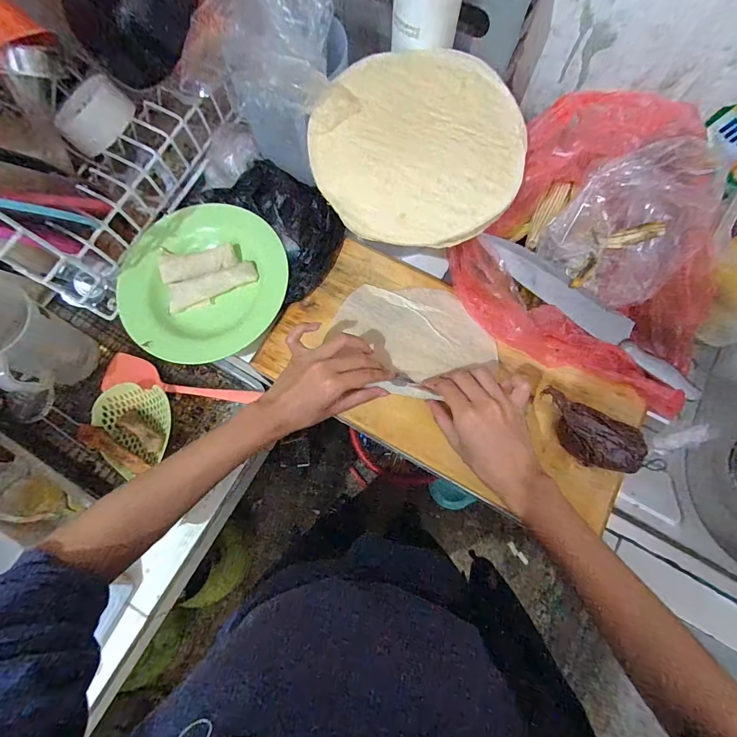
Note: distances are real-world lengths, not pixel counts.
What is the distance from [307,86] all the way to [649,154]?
34.4 cm

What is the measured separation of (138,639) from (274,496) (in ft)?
2.064

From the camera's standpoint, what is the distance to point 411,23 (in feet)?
1.190

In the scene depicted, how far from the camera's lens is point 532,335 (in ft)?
1.323

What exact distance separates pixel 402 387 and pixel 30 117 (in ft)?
1.685

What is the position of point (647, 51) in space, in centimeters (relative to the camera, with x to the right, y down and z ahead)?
(29.2, -33.2, 39.8)

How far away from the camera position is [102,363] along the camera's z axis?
68.5 centimetres

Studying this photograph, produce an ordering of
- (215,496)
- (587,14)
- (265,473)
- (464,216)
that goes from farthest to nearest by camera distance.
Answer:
(265,473)
(215,496)
(587,14)
(464,216)

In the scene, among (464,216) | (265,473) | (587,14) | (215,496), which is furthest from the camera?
(265,473)

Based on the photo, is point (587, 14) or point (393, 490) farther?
point (393, 490)

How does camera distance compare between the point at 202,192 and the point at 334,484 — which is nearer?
the point at 202,192

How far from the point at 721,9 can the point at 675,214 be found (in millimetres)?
187

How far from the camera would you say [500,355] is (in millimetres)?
420

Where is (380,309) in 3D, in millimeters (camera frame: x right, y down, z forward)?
(13, -67, 433)

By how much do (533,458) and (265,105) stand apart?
0.471m

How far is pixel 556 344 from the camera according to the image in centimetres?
41.3

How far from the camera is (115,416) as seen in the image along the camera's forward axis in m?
0.627

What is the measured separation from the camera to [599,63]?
425 millimetres

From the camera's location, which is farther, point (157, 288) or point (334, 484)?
point (334, 484)

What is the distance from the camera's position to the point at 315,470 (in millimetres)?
1249

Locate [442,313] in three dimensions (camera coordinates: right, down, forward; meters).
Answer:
(0.084, -0.063, 0.435)

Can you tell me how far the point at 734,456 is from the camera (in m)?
0.548

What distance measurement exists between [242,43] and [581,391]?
507 millimetres
